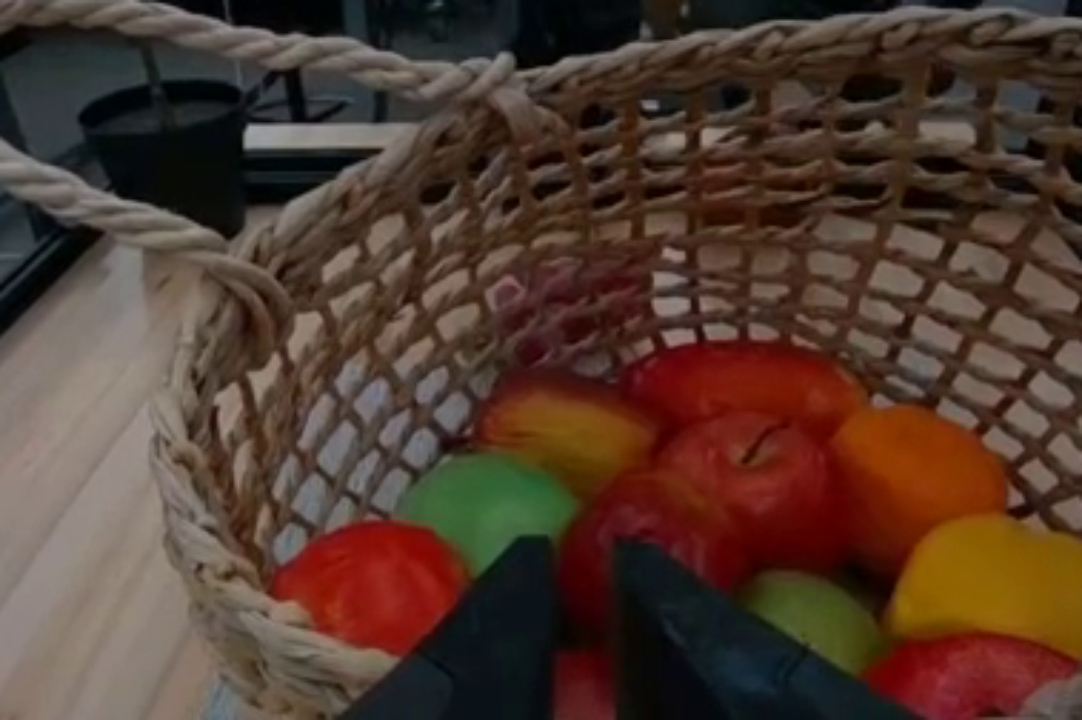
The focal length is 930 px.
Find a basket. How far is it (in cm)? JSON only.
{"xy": [886, 207], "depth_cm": 33.1}
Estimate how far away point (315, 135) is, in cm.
84.2
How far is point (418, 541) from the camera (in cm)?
29.0
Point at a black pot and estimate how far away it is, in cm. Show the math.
Location: (169, 164)
Endpoints: (94, 155), (240, 159)
Span in the image = √((240 - 94)² + (159 - 155)²) = 146 px
True span ≈ 10.0 cm
Depth = focal length × true span / span in the image = 930 × 10.0 / 146 = 63.7 cm
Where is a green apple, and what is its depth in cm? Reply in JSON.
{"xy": [486, 501], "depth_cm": 32.8}
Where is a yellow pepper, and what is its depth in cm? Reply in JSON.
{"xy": [1006, 578], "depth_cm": 29.8}
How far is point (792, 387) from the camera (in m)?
0.358
